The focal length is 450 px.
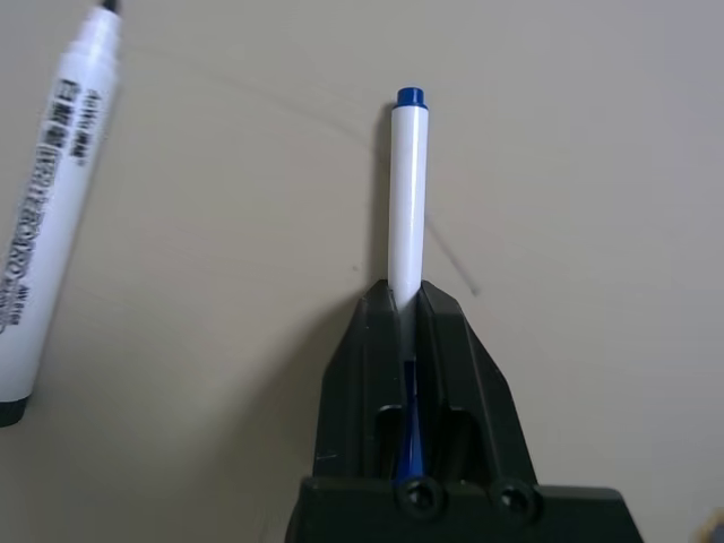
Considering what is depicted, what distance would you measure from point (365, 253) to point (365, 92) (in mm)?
45

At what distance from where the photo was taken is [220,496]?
13.0 cm

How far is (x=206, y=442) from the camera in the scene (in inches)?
5.08

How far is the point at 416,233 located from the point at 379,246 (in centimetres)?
1.2

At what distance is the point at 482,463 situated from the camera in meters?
0.073

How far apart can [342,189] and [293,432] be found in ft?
0.234

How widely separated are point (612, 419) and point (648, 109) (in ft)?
0.301

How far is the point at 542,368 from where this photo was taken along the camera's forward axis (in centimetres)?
13.2

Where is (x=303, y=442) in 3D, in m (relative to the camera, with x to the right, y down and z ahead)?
(-0.017, 0.049, 0.131)

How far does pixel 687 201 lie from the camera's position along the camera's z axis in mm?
130

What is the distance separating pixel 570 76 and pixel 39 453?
18.6cm

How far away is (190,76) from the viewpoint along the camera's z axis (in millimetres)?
122

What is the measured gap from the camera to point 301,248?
126mm

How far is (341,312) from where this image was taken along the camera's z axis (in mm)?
128

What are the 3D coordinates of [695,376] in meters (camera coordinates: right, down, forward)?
(0.101, 0.031, 0.134)

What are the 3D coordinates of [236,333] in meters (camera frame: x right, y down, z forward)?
(-0.035, 0.017, 0.127)

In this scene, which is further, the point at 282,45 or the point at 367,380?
the point at 282,45

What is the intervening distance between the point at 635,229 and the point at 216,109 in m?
0.124

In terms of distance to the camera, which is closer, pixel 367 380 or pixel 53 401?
pixel 367 380

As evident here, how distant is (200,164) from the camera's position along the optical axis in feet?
0.405

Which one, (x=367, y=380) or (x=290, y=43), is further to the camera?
(x=290, y=43)
